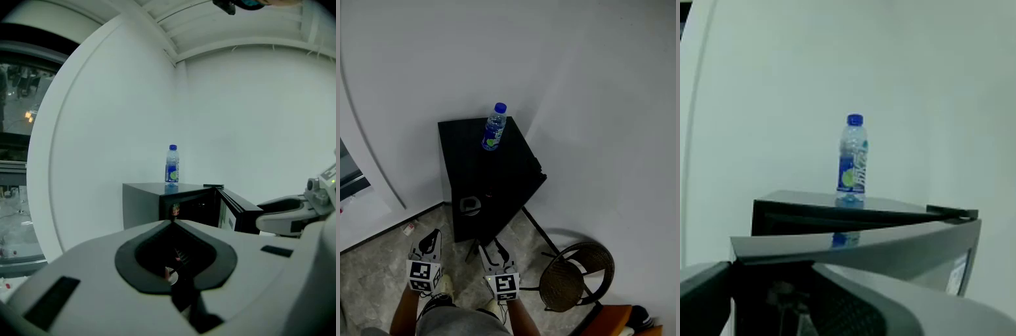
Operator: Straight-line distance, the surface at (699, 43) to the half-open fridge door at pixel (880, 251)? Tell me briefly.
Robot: approx 87.2 cm
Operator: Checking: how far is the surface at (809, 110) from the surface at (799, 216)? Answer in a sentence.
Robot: I'd say 50.5 cm.
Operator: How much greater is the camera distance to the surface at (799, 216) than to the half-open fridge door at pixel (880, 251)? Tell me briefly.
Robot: Around 16.8 cm deeper.
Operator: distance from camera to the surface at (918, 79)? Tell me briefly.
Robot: 87.3 cm from the camera.
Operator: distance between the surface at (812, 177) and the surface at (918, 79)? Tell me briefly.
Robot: About 65.8 cm.
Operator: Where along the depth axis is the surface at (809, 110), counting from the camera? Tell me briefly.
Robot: Around 69.9 cm.
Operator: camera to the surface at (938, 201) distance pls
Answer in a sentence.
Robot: The surface at (938, 201) sits about 78.6 cm away.
